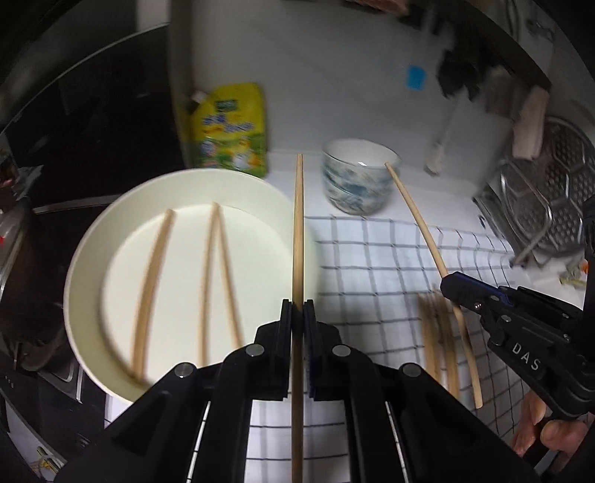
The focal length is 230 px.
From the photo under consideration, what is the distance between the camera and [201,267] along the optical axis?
255 mm

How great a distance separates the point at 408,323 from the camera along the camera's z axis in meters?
0.262

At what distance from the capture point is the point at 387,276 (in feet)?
0.992

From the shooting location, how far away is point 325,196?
1.283ft

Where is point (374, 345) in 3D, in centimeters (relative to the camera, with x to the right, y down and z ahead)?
(9.1, 11.4, 24.2)

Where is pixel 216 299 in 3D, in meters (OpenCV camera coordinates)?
(-0.088, 0.055, 0.235)

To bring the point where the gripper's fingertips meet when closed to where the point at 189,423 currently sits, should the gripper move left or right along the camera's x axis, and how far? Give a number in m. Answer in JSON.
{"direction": "left", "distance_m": 0.034}

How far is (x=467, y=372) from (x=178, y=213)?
1.570ft

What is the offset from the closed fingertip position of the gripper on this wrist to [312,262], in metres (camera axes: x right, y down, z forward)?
(0.015, -0.022, 0.084)

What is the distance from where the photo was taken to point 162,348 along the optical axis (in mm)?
192

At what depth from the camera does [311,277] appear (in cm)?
20.8

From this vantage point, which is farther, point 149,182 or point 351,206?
point 351,206

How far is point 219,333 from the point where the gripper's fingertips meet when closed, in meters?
0.125

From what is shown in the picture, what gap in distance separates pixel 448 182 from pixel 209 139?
522 millimetres

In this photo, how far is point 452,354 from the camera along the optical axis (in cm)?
23.3

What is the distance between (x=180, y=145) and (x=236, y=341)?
0.290m

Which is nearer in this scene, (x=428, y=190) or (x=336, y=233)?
(x=336, y=233)

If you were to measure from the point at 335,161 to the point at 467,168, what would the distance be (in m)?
0.385

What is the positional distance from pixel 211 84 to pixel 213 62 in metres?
0.042

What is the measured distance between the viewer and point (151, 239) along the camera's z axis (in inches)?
10.69

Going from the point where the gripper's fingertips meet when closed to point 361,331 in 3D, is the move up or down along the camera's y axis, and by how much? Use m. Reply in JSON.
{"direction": "down", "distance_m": 0.063}

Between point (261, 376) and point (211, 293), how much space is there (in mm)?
186

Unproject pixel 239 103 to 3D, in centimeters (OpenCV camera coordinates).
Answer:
(-9.6, -24.1, 31.4)

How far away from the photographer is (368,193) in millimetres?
305

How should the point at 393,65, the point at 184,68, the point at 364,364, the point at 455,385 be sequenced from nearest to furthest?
the point at 364,364
the point at 455,385
the point at 184,68
the point at 393,65

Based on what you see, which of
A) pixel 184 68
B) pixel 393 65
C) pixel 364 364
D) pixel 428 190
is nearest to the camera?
pixel 364 364
